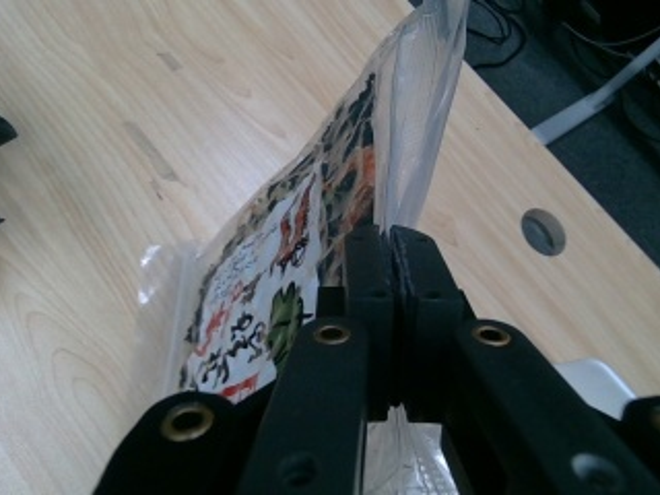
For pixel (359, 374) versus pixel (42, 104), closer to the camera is pixel (359, 374).
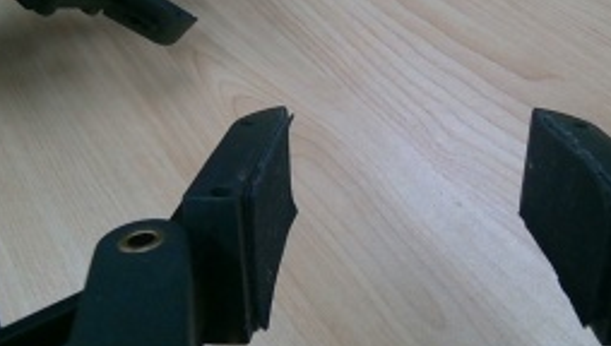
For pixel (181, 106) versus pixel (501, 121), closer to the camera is pixel (501, 121).
